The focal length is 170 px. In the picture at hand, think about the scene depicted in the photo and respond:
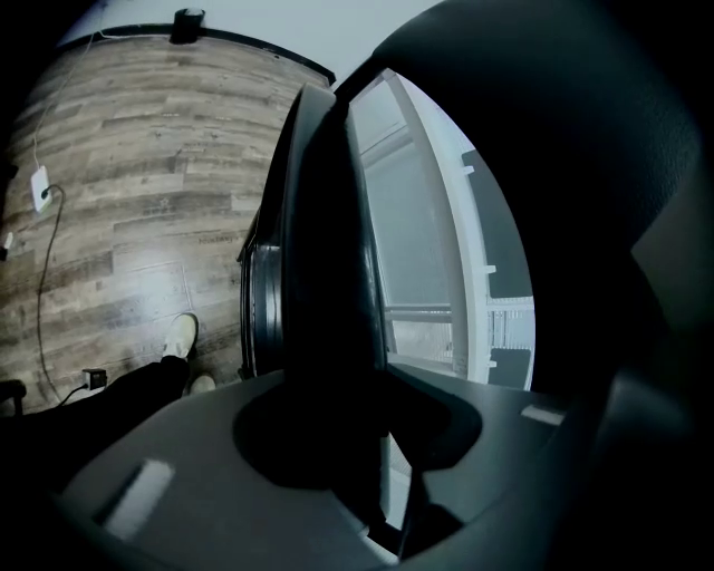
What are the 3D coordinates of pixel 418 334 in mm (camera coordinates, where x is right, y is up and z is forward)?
(458, -363, 1142)

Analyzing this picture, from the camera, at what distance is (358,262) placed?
8.8 cm

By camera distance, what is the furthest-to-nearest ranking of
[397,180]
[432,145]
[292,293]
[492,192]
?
[397,180] > [492,192] > [432,145] > [292,293]

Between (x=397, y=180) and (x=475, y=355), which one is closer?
(x=475, y=355)

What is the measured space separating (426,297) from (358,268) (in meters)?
1.102

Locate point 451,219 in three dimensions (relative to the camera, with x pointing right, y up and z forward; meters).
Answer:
(0.236, 0.159, 0.367)

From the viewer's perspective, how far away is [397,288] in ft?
3.987

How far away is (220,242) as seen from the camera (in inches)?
23.20

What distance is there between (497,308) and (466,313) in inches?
23.60

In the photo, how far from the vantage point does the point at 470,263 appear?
1.176 ft

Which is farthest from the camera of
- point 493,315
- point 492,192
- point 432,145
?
point 493,315

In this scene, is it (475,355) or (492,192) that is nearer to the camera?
(475,355)

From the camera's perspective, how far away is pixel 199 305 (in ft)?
1.698

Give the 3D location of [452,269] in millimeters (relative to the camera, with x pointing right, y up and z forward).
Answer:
(251, 37, 399)

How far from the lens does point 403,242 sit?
1113mm

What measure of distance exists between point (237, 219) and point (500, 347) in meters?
1.516

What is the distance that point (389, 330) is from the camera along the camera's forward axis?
130.4 cm

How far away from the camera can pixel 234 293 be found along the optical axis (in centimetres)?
62.5

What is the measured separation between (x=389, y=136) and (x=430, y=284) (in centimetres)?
105.8

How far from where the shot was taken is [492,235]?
2.287ft

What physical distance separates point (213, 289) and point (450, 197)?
86.3cm

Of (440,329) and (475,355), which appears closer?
(475,355)

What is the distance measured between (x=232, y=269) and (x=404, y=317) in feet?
3.545
